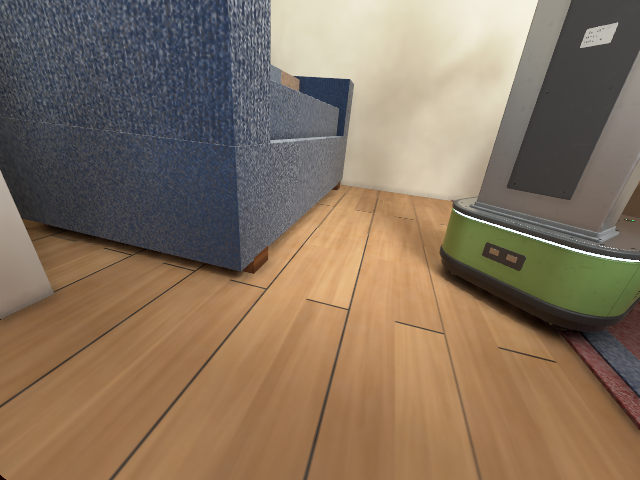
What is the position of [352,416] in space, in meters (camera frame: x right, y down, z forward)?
(0.055, 0.298, 0.421)

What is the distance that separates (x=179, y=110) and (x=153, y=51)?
117 mm

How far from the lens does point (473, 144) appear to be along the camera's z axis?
173.3 centimetres

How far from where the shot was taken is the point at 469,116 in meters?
1.68

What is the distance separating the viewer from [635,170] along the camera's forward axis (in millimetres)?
501

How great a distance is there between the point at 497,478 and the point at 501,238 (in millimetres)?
522

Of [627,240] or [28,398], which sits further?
[627,240]

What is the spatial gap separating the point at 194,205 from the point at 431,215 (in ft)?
4.38

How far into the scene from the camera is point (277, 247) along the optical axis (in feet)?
3.14

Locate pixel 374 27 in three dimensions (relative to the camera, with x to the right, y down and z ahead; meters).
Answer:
(0.357, -1.392, 1.632)

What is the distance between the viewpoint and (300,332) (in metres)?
0.58

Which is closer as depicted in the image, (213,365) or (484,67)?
(213,365)

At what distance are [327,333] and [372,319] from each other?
13.1 centimetres

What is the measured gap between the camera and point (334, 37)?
5.612 ft

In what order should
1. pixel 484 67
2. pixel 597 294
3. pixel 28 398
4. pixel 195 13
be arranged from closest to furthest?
pixel 28 398 < pixel 195 13 < pixel 597 294 < pixel 484 67

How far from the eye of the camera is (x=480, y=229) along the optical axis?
0.71 m

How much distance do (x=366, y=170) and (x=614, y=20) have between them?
1.53 meters

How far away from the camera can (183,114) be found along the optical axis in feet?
1.84

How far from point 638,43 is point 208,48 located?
0.81m

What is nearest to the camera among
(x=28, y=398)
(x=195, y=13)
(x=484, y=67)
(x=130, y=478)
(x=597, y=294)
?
(x=130, y=478)

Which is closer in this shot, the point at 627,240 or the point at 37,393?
the point at 37,393

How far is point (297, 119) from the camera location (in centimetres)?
100.6

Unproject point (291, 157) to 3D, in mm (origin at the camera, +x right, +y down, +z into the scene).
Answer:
(-102, -295, 890)
